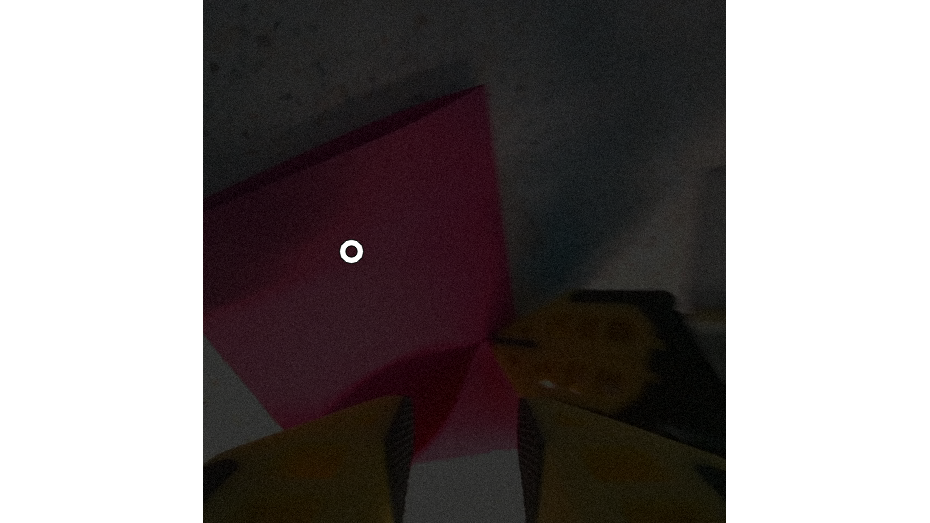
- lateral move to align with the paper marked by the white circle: left 32 mm
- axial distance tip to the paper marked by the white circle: 40 mm
